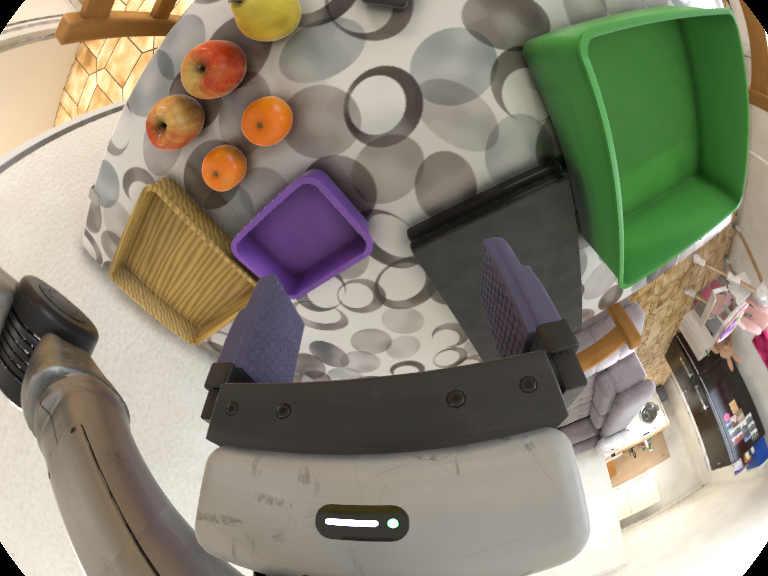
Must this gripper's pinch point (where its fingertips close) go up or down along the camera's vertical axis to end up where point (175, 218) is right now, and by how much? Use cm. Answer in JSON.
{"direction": "up", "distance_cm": 11.6}

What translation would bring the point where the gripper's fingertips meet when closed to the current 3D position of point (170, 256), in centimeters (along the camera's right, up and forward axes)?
(-40.4, 5.9, 28.4)

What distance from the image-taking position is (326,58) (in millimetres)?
239

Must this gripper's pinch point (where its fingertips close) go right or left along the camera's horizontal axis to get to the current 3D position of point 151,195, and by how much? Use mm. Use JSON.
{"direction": "left", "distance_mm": 369}

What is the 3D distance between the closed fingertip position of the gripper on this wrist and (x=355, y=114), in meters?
0.27

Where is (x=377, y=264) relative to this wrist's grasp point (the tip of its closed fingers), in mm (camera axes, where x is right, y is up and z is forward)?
(-10, 37, 315)

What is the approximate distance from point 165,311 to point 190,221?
12.18 inches

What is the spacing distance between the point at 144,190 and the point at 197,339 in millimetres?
367

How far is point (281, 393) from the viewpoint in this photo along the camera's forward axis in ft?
0.22

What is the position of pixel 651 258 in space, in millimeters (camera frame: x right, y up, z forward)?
(427, 47, 295)

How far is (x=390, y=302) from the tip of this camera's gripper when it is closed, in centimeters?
37.5

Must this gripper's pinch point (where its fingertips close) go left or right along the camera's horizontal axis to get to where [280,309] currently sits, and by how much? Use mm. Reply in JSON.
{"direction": "left", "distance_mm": 48}

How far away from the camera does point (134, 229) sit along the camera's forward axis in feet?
1.16

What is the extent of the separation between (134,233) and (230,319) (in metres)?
0.26

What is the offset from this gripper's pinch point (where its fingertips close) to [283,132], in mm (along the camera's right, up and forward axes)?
(-115, 178, 139)

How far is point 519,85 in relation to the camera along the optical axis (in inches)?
9.98

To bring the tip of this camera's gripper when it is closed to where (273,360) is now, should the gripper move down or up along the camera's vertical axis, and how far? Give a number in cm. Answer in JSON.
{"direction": "down", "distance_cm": 3.1}

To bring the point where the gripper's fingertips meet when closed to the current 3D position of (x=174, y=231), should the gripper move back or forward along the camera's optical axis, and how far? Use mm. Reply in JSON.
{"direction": "forward", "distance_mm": 250}

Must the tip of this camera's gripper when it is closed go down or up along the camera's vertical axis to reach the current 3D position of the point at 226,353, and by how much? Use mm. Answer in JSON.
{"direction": "down", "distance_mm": 25}

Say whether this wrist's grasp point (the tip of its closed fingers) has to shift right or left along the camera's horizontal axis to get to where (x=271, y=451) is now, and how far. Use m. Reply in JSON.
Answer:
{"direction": "left", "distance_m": 0.028}
